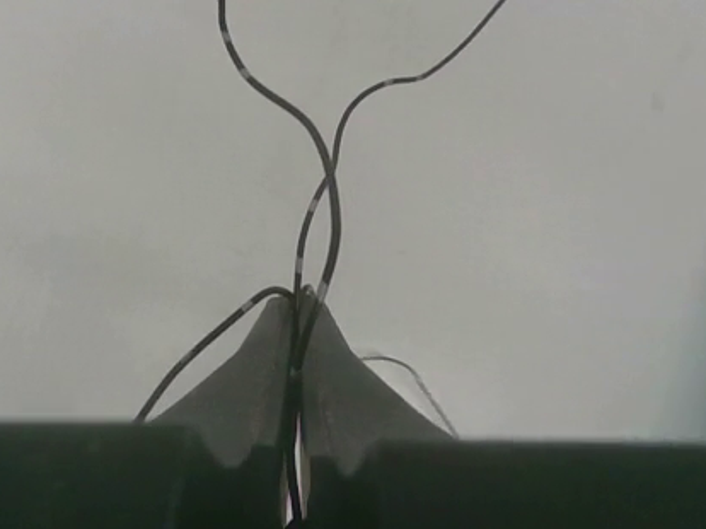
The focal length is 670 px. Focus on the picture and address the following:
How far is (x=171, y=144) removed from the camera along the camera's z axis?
1.354 ft

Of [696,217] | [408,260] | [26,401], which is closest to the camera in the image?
[26,401]

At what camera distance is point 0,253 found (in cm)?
38.1

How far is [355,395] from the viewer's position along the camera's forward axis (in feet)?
0.303

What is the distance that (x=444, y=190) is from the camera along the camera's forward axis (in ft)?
1.467

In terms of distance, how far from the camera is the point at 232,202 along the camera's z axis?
16.36 inches

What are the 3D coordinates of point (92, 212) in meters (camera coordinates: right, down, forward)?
(-0.158, -0.032, 0.396)

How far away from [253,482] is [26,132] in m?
0.412

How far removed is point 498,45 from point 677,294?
0.688 feet

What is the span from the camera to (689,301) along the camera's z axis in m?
0.473

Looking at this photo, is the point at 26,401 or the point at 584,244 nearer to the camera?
the point at 26,401

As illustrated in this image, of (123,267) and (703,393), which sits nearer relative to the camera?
(123,267)

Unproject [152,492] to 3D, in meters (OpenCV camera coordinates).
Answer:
(-0.010, 0.011, 0.032)

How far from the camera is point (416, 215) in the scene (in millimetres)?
441

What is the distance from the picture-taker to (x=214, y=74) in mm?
425

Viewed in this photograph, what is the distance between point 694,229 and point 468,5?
0.222 m

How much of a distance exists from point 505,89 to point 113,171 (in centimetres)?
26.9
